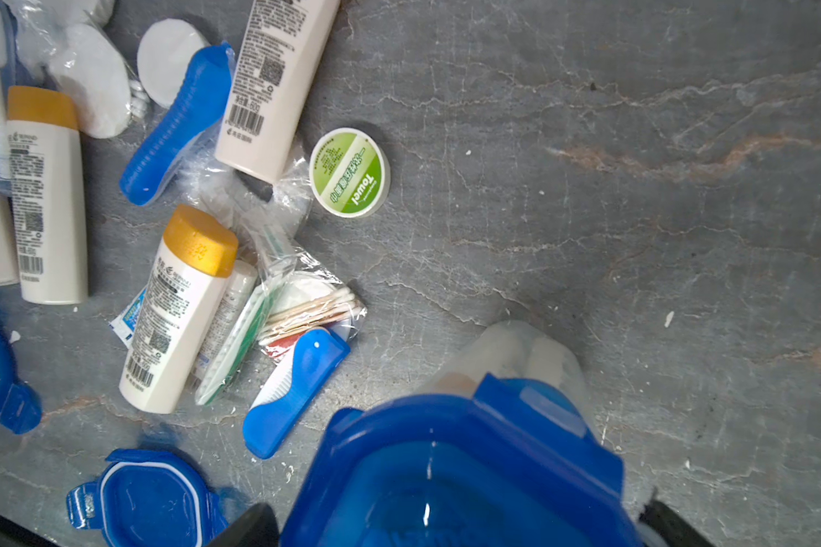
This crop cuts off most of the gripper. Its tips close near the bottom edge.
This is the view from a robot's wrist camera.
[INFO] sideways alignment to the tan cap at (198, 238) (cm): 13.7 left
[INFO] fingertip move to the bottle at (294, 10) (cm): 8.6 left; 13.1 up; 16.9 forward
[INFO] Tool tip up/down in camera frame to the tan cap at (198, 238): up
[INFO] the tan cap at (198, 238) distance from viewpoint (cm): 19.3
